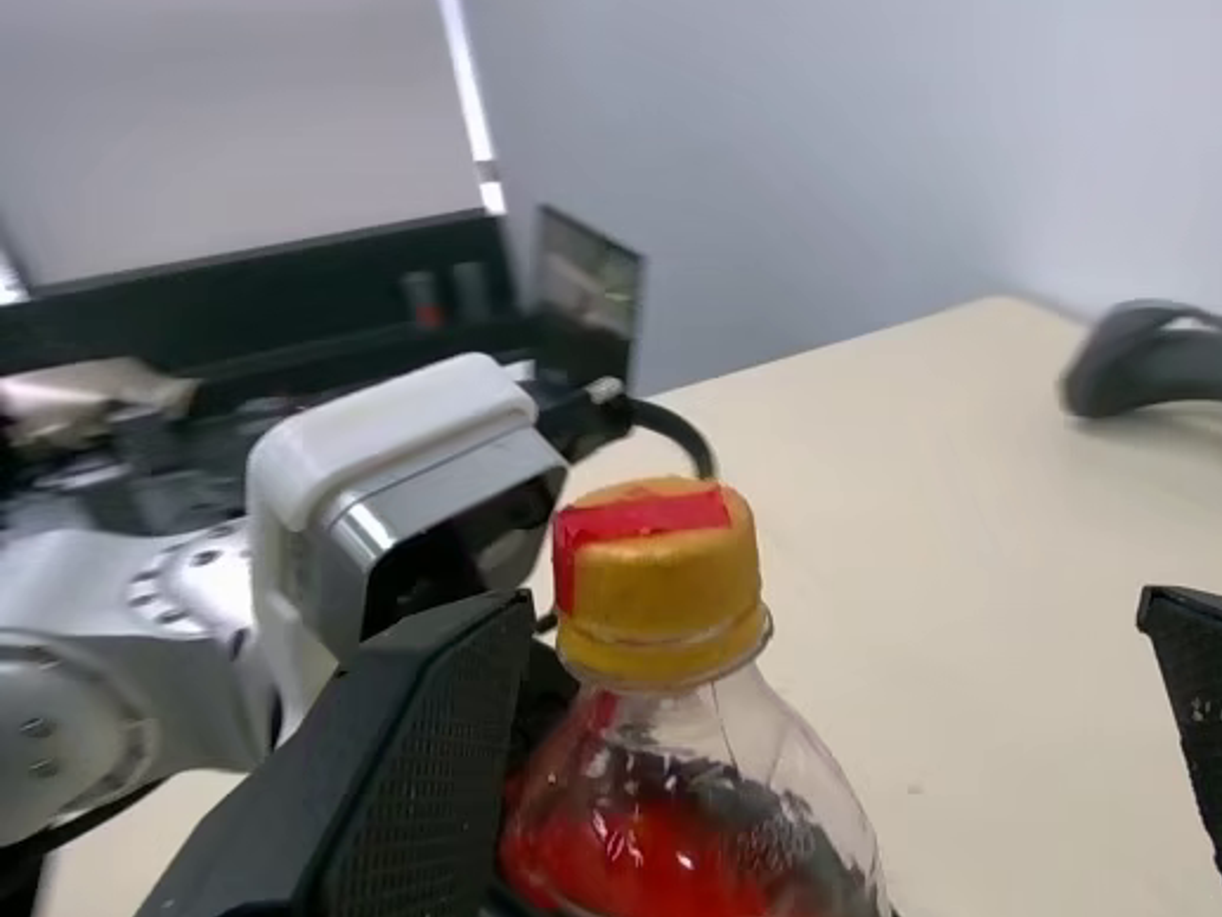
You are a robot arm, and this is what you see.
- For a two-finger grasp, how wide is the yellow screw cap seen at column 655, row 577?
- 3 cm
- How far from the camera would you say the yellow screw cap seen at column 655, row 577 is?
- 11 cm
